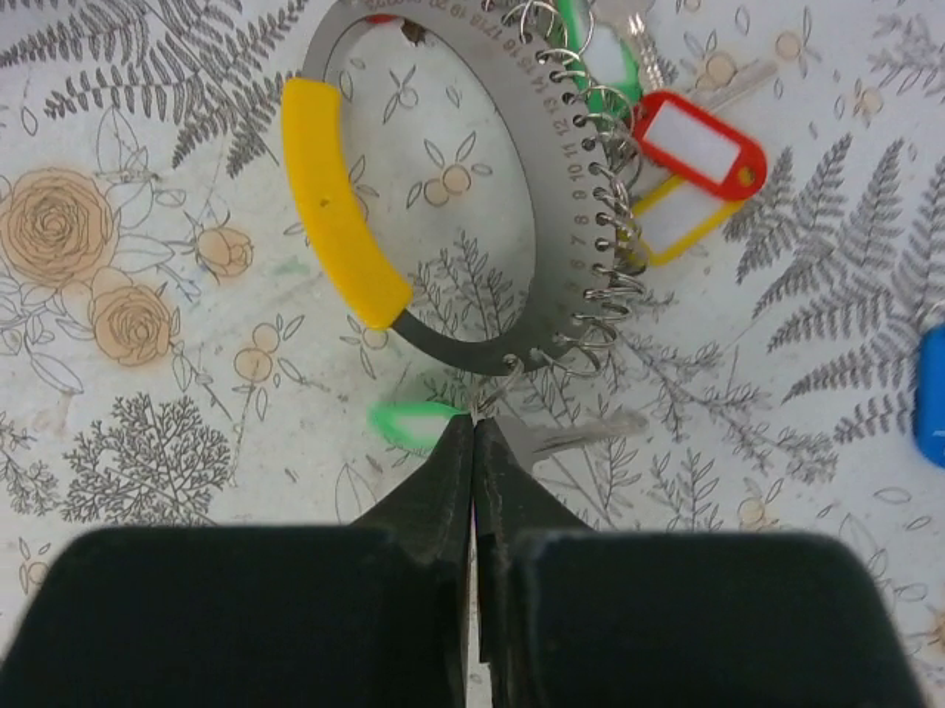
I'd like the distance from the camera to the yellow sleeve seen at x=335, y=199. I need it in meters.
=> 0.169 m or so.
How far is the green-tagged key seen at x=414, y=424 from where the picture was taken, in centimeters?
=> The depth is 18.5 cm.
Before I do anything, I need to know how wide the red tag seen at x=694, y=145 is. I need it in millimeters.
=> It's about 22 mm across.
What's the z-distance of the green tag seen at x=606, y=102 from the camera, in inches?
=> Estimated at 7.4 in.
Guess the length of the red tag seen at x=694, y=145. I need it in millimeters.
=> Maybe 48 mm.
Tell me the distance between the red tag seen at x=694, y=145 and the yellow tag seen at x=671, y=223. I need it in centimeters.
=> ~2.6 cm
